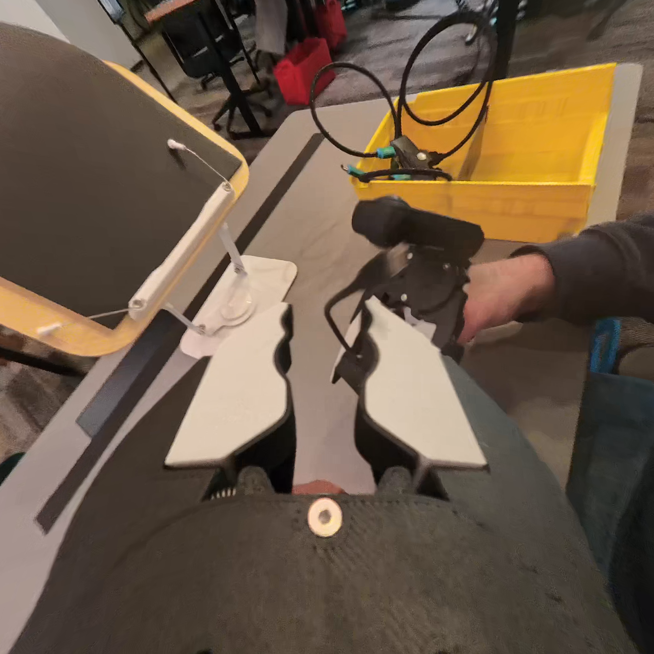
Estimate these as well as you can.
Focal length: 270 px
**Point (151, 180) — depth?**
Depth: 34.7 centimeters.

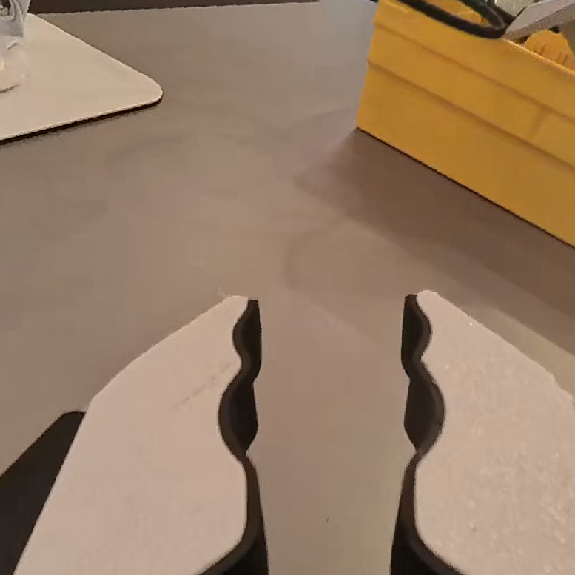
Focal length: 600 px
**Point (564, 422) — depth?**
Depth: 8.4 centimeters.

